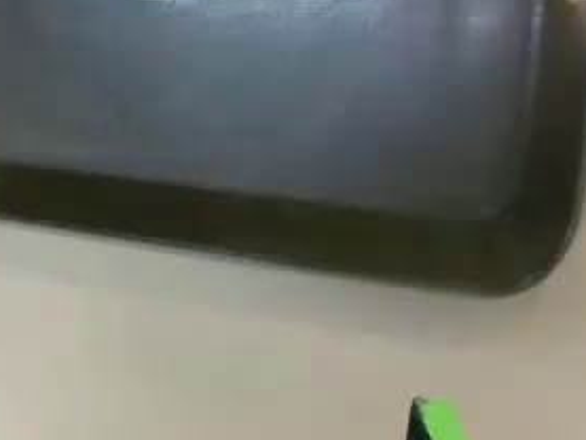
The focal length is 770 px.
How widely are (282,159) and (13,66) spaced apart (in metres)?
0.123

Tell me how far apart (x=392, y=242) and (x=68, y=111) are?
0.143 meters

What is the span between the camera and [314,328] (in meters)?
0.320

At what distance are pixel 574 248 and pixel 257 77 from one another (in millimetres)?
139

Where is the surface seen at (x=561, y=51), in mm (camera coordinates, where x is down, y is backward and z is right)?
(-57, -251, 94)

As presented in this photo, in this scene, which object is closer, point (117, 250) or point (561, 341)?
point (561, 341)

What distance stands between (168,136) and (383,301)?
0.109 m

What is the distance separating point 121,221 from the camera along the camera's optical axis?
29.9cm

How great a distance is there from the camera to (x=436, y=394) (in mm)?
317

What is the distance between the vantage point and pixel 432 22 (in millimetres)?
267

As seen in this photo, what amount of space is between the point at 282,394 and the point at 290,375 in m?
0.011

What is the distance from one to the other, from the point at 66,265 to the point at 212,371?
82 millimetres

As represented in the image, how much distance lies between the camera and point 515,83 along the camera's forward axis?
0.268 metres

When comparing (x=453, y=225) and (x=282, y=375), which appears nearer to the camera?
(x=453, y=225)

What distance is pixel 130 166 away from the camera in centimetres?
31.1

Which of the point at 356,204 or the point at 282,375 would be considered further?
the point at 282,375

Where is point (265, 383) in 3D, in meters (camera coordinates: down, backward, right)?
(0.072, -0.333, -0.011)

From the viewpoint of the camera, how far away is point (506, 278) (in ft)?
0.873

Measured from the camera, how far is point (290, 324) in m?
0.322

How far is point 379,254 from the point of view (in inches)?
11.04

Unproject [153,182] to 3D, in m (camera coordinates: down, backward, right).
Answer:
(-0.015, -0.310, -0.057)
